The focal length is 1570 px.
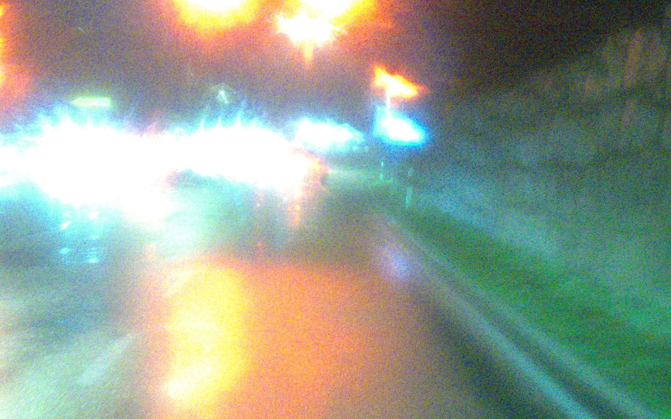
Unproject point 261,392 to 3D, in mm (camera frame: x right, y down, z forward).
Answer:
(-465, 1143, 9875)

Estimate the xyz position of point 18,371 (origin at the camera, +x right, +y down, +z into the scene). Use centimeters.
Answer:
(-215, 109, 1063)

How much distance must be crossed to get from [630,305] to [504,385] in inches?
154

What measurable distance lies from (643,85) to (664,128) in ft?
3.10

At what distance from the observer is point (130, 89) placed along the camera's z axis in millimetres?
55820

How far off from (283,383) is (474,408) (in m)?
1.48

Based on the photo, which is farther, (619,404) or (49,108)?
(49,108)

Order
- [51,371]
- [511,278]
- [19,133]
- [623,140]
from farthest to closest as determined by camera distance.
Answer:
[19,133] > [511,278] > [623,140] > [51,371]

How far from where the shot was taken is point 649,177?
14.5m

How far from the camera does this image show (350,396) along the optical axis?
984 cm

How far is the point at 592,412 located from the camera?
9.25m

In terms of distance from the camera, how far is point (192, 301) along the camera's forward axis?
15596 mm

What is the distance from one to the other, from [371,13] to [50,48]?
14341mm

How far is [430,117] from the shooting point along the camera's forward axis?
153ft

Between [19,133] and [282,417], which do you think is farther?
[19,133]

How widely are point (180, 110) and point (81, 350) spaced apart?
4480 cm

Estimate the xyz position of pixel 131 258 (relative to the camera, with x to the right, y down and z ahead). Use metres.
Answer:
(-7.31, 1.72, 56.04)

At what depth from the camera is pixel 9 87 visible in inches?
2172

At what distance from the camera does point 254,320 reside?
1401cm

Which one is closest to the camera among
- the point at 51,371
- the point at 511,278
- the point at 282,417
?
the point at 282,417

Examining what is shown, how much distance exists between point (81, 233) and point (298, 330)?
43.2 m

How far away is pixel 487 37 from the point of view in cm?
5324

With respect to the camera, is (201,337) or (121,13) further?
(121,13)
